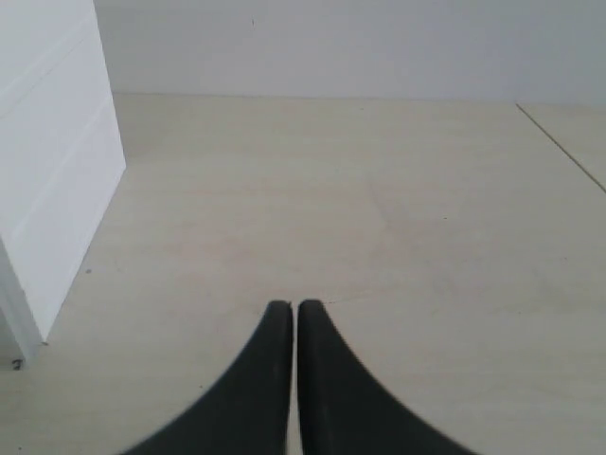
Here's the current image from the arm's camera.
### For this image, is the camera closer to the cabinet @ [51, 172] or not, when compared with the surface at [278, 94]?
Yes.

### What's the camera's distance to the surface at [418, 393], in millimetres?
290 millimetres.

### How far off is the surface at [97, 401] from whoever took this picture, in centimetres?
27.7 centimetres.

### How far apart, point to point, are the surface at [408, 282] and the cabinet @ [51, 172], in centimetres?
27.6 centimetres.

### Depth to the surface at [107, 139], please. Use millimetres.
450 millimetres.

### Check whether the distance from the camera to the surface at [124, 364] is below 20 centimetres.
No.

